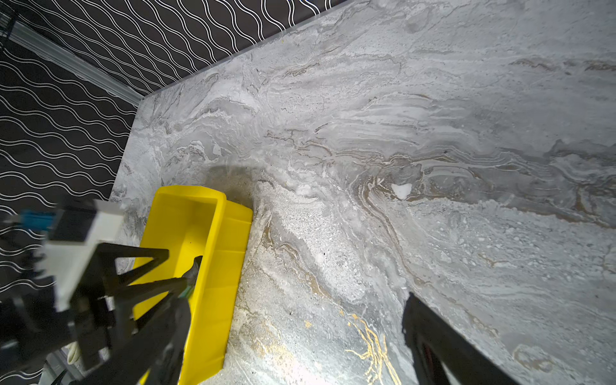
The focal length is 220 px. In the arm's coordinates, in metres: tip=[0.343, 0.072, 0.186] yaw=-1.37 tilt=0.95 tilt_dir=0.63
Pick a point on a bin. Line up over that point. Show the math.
Bin: pixel (197, 223)
Going straight down, the gripper lands at: (375, 289)
Error right in the image ≈ -0.316 m
Error up in the image ≈ 0.103 m
Image right, in the arm's axes = (cos(yaw), sin(yaw)) = (cos(-1.37), sin(-1.37)) = (0.199, -0.980)
Image up, in the arm's axes = (-sin(yaw), cos(yaw)) = (0.980, 0.199)
Move = error right × image right + error up × image up = -0.316 × (0.199, -0.980) + 0.103 × (0.980, 0.199) = (0.038, 0.330) m
Target = tip + move = (0.343, 0.072) + (0.038, 0.330) = (0.381, 0.402) m
Distance to move = √(0.038² + 0.330²) = 0.332 m
Lined up before moving (within 0.02 m)? 0.332 ≥ 0.02, so no
